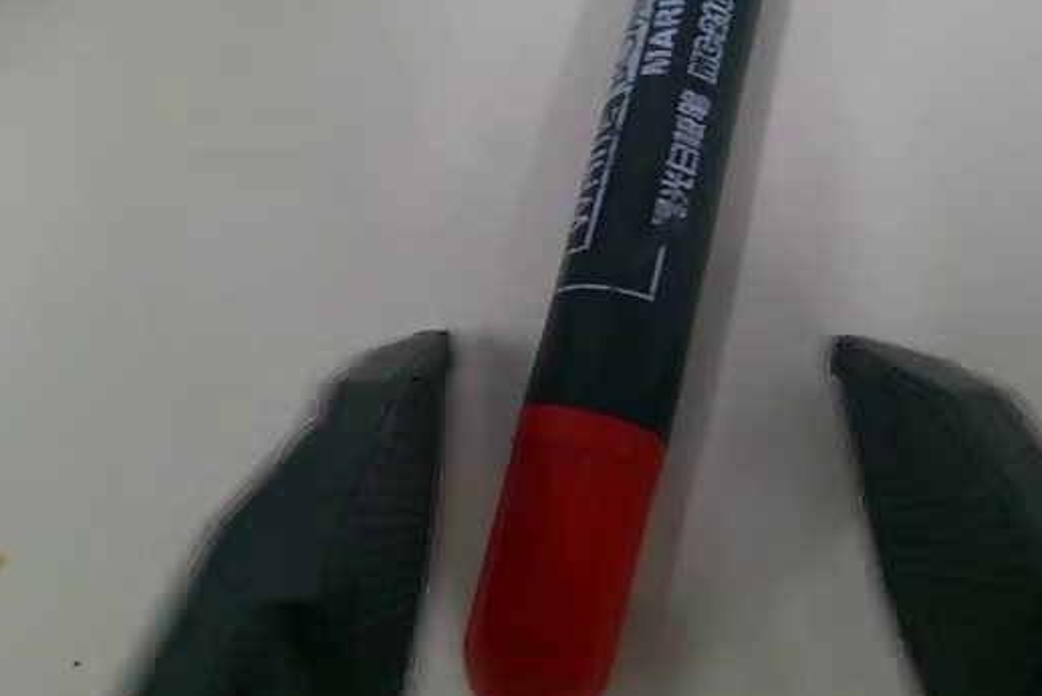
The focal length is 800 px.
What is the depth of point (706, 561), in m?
0.094
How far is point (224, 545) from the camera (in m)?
0.063
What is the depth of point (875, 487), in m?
0.087
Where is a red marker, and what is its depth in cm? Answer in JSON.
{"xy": [595, 424], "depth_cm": 9.0}
